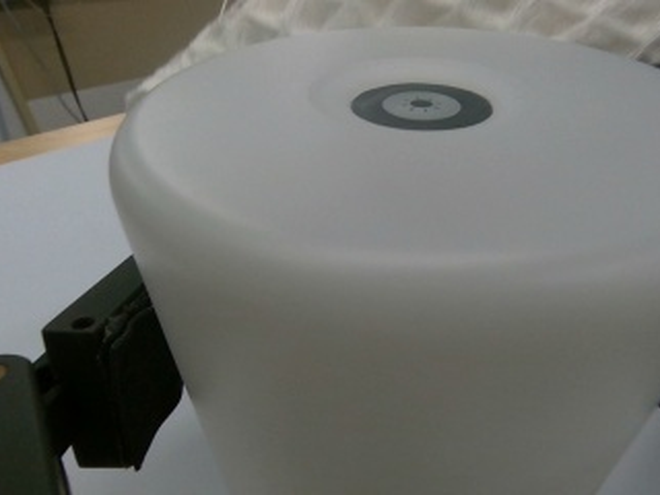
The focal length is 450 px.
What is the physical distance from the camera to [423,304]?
4.5 centimetres

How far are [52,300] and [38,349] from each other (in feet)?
0.105

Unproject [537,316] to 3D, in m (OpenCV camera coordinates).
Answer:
(0.021, 0.007, 0.045)

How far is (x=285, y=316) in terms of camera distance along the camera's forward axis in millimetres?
49

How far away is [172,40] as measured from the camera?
150.6 centimetres

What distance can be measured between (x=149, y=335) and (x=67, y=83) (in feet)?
5.310

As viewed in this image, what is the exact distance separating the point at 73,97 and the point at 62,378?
1641 millimetres

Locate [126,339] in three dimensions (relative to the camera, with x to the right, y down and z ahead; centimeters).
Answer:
(-3.2, 1.4, 7.2)

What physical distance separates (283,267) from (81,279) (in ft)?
0.761

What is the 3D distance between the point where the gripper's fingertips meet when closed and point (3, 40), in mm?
1589

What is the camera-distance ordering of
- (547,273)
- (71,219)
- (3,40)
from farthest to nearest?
(3,40)
(71,219)
(547,273)

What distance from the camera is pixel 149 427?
0.264 feet

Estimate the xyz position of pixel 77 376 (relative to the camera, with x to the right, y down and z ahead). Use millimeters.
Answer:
(-38, 20, 70)

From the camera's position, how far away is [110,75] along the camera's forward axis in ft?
4.775

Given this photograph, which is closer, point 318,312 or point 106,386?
point 318,312

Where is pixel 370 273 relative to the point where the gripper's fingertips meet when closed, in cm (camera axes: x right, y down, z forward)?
(-1.1, 0.1, -6.5)

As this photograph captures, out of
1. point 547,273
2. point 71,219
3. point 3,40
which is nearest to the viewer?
point 547,273

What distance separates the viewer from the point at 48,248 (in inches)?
10.35

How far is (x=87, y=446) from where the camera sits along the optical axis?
0.075 meters

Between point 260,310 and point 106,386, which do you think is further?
point 106,386

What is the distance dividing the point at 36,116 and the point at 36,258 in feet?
4.784

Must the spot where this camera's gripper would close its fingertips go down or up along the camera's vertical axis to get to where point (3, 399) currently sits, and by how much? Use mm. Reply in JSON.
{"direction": "down", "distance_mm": 18}

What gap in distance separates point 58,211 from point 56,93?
1372 mm

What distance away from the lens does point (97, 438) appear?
75 mm

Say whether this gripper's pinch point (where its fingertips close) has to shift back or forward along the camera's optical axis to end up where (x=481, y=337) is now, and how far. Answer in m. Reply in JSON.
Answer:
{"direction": "back", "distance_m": 0.065}

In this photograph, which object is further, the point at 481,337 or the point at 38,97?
the point at 38,97

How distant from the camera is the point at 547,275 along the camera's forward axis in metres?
0.045
